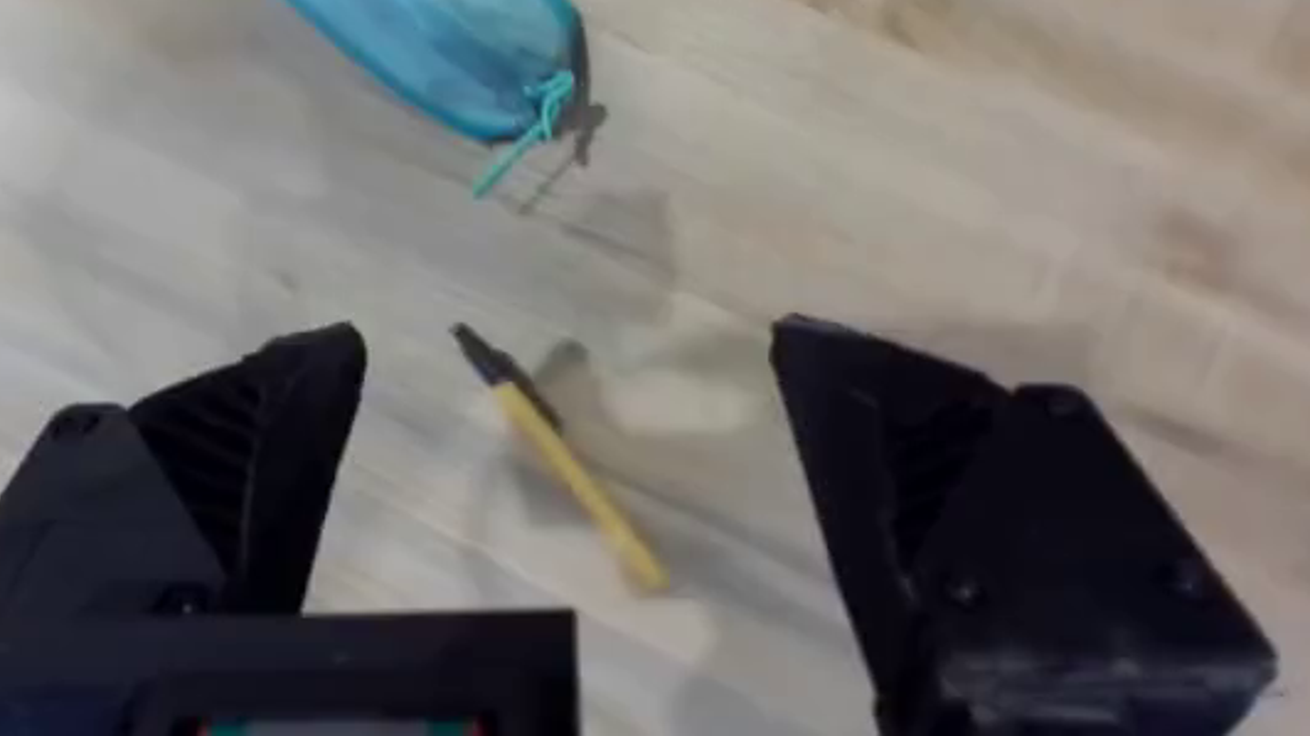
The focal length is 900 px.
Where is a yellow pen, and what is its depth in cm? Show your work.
Pixel: (528, 412)
Endpoints: (464, 326), (662, 590)
Apparent size = √((662 − 464)² + (590 − 326)²) = 330 px
Actual size ≈ 14.5 cm
Distance from the camera = focal length × actual size ÷ apparent size = 900 × 14.5 ÷ 330 = 39.5 cm
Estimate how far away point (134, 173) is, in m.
0.431
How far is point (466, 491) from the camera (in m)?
0.404
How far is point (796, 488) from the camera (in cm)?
38.8
